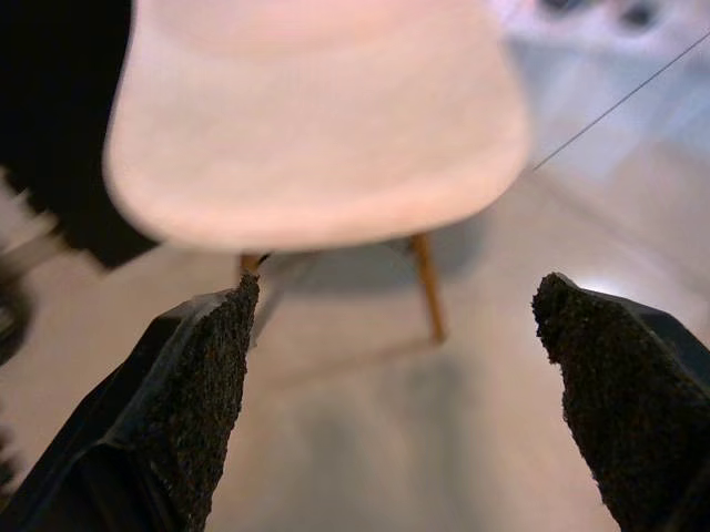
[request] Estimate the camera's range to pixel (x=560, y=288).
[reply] 0.098 metres
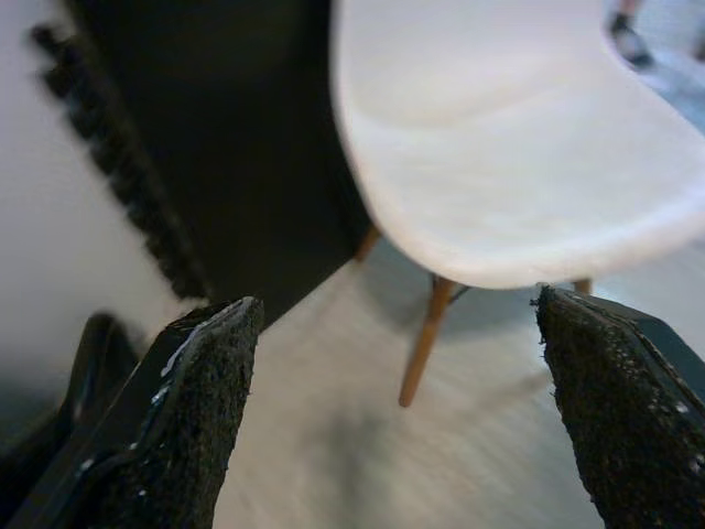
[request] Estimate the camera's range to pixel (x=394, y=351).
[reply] 0.875 metres
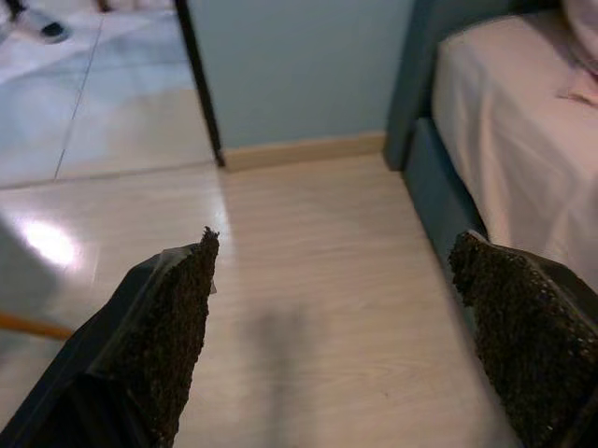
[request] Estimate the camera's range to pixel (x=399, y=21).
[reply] 0.780 metres
